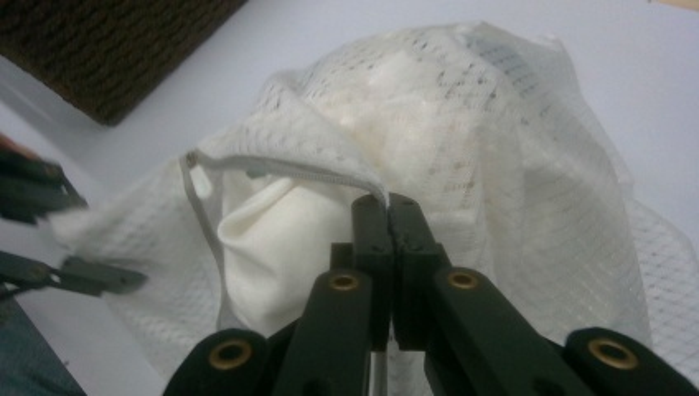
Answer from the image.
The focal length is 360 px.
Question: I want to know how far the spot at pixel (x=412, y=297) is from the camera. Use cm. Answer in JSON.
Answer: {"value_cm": 7.8}

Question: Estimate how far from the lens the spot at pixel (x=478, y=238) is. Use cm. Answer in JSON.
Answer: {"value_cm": 13.5}

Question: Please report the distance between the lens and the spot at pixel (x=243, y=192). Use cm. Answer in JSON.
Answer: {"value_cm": 15.8}

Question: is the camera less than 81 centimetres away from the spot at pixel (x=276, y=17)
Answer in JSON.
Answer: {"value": true}

